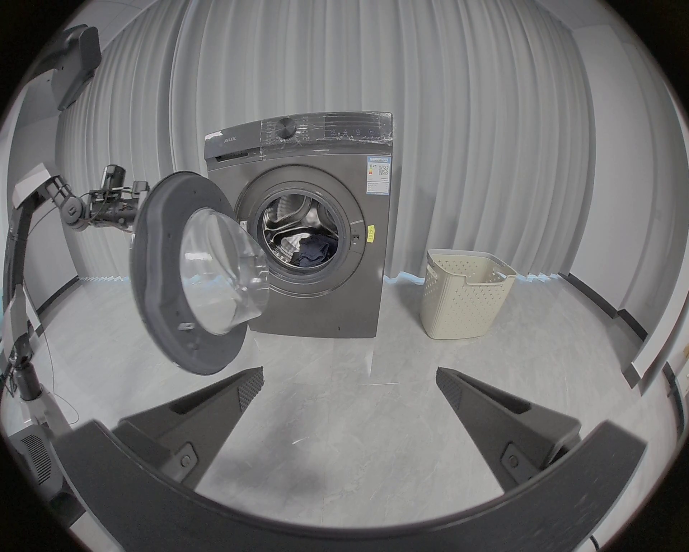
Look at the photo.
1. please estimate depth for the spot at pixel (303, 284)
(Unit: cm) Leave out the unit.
68
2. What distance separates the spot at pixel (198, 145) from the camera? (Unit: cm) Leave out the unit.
81
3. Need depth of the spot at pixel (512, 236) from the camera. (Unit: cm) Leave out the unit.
108
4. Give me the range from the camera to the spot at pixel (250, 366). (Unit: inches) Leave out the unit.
26
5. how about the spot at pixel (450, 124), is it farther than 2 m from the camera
Nope.
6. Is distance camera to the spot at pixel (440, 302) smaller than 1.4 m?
Yep.
